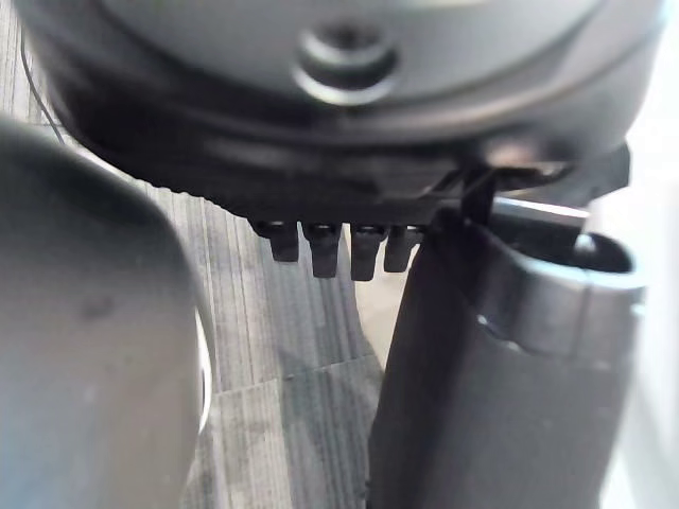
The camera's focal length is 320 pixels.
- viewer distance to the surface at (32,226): 4 inches
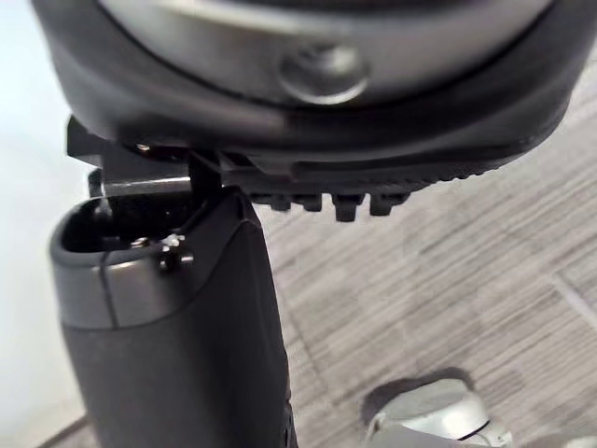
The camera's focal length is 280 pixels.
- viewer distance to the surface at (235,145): 2 inches
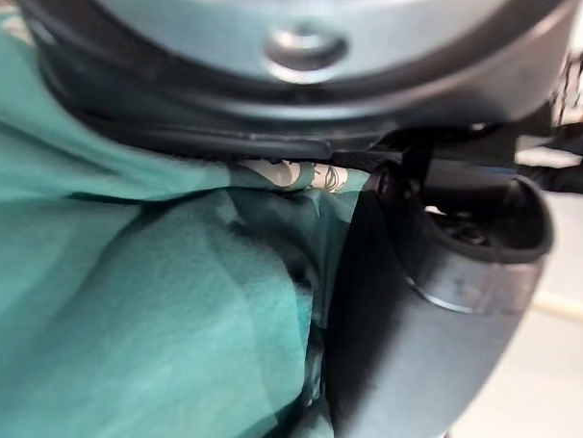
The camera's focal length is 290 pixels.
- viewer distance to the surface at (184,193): 3 inches
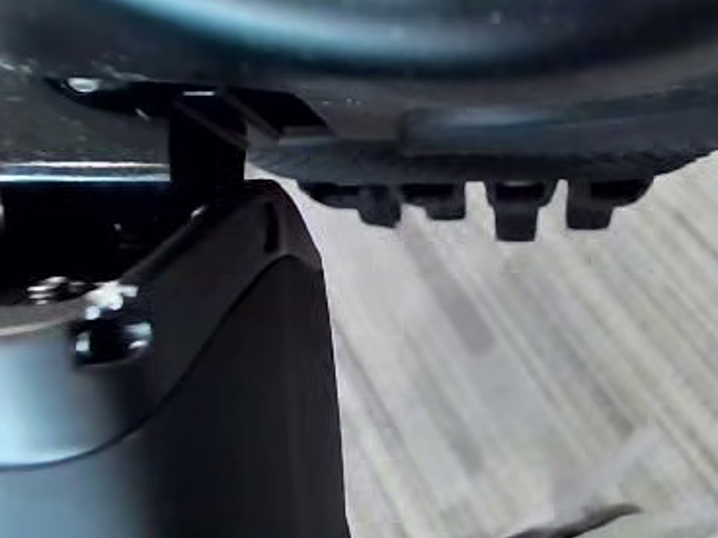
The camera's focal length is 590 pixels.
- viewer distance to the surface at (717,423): 20 inches
